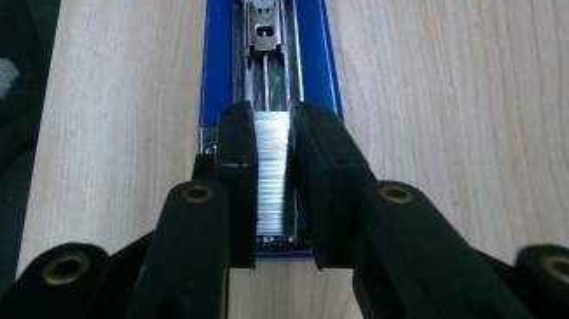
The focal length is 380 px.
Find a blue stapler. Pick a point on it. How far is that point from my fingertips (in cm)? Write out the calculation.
Where the fingertips would meet: at (271, 131), depth: about 11.2 cm
Blue stapler: at (269, 61), depth: about 13.6 cm
Forward = object depth - fingertip depth = 13.6 - 11.2 = 2.4 cm
Right of the fingertips: about 0.1 cm
Down from the fingertips: about -2.4 cm
Total distance = sqrt(forward^2 + right^2 + down^2) = sqrt(2.4^2 + 0.1^2 + (-2.4)^2) = 3.4 cm
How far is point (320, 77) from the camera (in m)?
0.148
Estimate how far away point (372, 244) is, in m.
0.067
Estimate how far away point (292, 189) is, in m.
0.094
